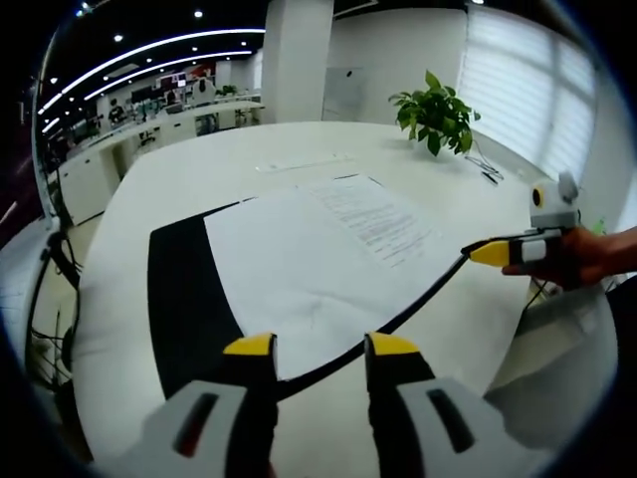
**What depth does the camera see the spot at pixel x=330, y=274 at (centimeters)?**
about 25.4 centimeters

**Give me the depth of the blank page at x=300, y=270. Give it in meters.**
about 0.257 meters

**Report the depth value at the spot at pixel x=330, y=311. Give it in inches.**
about 8.5 inches

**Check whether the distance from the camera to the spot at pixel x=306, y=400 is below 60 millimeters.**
nope

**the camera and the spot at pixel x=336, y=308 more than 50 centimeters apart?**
nope

